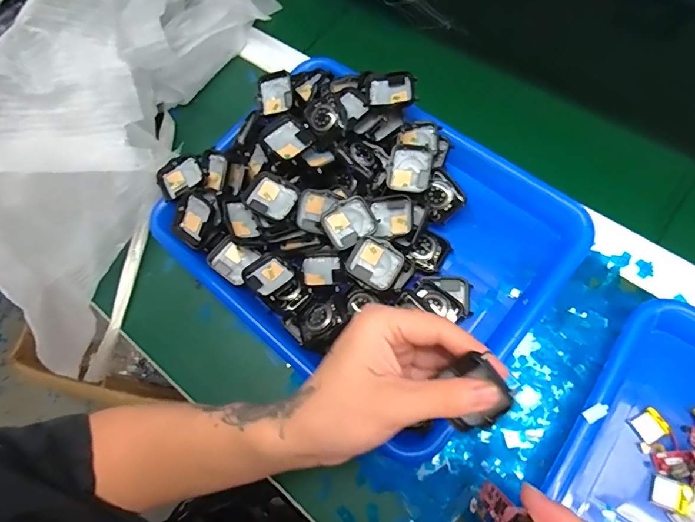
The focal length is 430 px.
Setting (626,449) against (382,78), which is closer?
(626,449)

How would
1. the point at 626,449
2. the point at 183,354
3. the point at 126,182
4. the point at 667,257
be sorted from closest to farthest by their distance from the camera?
the point at 626,449 → the point at 667,257 → the point at 126,182 → the point at 183,354

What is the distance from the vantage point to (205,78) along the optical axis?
1.618 ft

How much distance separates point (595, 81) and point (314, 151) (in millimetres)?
851

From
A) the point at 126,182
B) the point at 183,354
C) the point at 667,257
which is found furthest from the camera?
the point at 183,354

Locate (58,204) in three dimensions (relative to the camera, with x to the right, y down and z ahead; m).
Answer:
(-0.262, -0.051, 0.407)

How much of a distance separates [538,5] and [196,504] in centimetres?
101.4

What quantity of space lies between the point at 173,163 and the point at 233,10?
0.195 metres

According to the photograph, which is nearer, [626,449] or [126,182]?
[626,449]

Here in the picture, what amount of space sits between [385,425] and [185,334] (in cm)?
26.3

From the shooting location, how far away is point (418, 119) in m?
0.380

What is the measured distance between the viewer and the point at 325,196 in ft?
1.225

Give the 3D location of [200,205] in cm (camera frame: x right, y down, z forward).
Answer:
(-13.3, -5.1, 39.9)

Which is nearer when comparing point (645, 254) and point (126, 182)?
point (645, 254)

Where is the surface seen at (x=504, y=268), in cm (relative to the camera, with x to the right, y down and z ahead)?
(13.4, 0.7, 35.6)

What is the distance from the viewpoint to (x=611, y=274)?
1.125ft

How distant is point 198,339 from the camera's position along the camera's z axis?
424mm

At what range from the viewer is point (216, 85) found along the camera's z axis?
497mm

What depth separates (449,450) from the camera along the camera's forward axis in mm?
321

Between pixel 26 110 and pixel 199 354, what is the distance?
25.2 centimetres

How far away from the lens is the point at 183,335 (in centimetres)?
42.2

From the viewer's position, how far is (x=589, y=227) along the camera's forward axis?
329mm

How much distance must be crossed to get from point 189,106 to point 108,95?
13.1 centimetres
